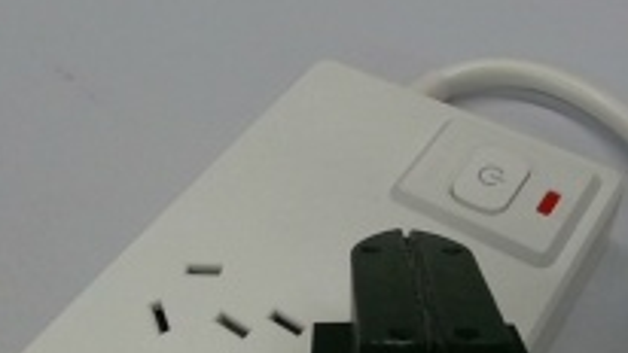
The depth of the power strip at (208, 336) is 13.1 centimetres.
The photo places the red light at (547, 202) at a depth of 13.8 centimetres.
In this photo, of point (574, 333) and point (96, 178), the one closer to the camera is point (574, 333).
Going straight from the power strip at (208, 336) to the red light at (547, 202) covers 7.6 centimetres.
From the lens, point (385, 101) is about 16.8 centimetres away.
Weighing point (504, 153) against point (214, 135) for camera distance, the nearer is point (504, 153).
Looking through the camera, point (589, 214) is about 13.7 centimetres away.
The Euclidean distance from point (589, 214) to point (385, 101) measures 5.7 centimetres.
